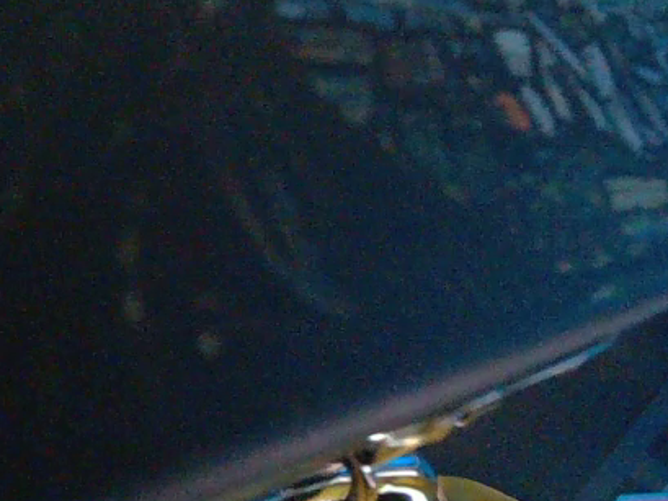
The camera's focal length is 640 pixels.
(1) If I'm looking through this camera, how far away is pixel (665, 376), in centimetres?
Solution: Roughly 65.7 cm from the viewpoint.
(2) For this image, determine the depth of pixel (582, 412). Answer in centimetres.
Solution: I'd estimate 68.7 cm.
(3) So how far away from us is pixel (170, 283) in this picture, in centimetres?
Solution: Looks like 4.6 cm.
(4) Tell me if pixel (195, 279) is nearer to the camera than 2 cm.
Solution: nope
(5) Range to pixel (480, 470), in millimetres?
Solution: 725 mm, roughly.
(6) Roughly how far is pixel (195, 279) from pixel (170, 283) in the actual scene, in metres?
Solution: roughly 0.002 m
